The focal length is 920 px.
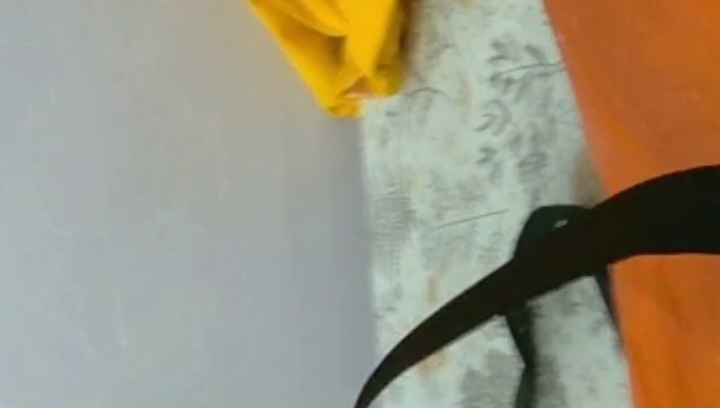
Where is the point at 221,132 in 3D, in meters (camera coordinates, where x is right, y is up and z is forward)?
(-0.118, 0.059, 0.802)

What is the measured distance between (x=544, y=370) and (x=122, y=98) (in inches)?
17.92

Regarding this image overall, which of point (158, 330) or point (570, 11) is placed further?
point (158, 330)

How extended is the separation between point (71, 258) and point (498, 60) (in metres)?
0.420

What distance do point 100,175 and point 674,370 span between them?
1.962ft

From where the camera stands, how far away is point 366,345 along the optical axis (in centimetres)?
83.6

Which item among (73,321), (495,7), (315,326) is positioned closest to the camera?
(495,7)

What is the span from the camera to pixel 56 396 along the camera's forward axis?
0.756 metres

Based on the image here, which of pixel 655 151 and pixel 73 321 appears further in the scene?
pixel 73 321

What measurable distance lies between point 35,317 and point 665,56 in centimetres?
66.6

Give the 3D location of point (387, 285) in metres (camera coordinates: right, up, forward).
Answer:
(0.022, -0.067, 0.745)

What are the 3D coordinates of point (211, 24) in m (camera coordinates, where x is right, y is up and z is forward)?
(-0.126, 0.148, 0.801)

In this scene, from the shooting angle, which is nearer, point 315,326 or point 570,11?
point 570,11

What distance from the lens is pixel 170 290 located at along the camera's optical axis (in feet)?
2.578

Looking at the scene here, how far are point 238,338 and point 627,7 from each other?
65.1 centimetres

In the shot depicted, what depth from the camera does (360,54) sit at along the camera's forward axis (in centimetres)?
63.2

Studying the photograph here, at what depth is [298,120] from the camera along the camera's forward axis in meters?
0.821

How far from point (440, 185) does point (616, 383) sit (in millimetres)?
229

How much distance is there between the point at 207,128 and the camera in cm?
79.8

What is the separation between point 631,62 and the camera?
8.00 inches

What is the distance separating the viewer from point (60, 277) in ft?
2.493

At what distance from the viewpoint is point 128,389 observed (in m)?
0.773

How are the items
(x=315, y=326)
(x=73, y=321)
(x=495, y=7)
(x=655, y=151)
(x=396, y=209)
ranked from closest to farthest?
(x=655, y=151) < (x=495, y=7) < (x=396, y=209) < (x=73, y=321) < (x=315, y=326)
